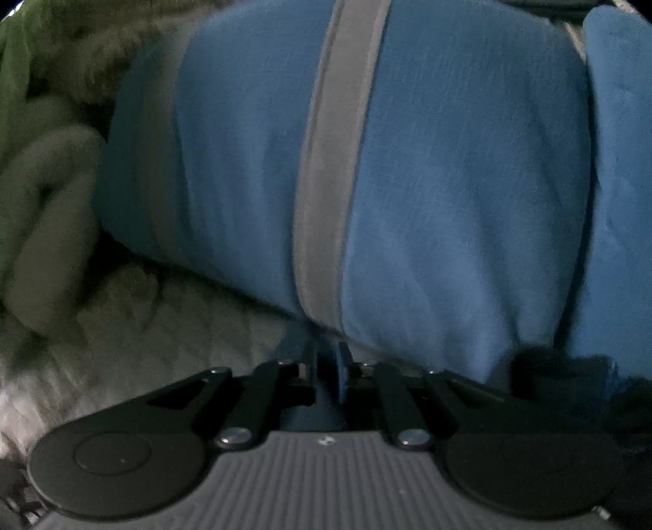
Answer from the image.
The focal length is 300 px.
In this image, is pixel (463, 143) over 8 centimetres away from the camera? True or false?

True

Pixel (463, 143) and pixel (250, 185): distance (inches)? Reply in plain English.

A string stretched from pixel (463, 143) to pixel (250, 185) would measure 6.4 inches.

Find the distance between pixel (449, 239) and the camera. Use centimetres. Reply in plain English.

The range from the camera to pixel (449, 239) is 17.2 centimetres.

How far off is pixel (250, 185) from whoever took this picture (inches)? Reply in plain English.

From the lens, pixel (250, 185) is about 9.1 inches away.

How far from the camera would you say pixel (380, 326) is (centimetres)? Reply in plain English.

From where the picture was taken, pixel (380, 326) is about 22.2 centimetres away.

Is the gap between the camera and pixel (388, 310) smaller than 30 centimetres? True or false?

True

